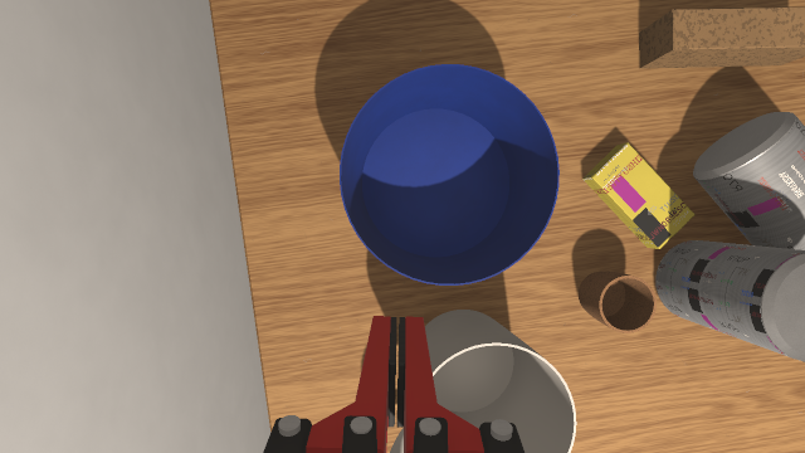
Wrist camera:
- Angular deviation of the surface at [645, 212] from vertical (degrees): 90
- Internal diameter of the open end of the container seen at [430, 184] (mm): 137
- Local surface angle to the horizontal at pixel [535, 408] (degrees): 88
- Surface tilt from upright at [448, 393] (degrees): 90
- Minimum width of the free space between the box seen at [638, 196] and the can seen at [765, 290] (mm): 13
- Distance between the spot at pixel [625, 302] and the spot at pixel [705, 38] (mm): 206
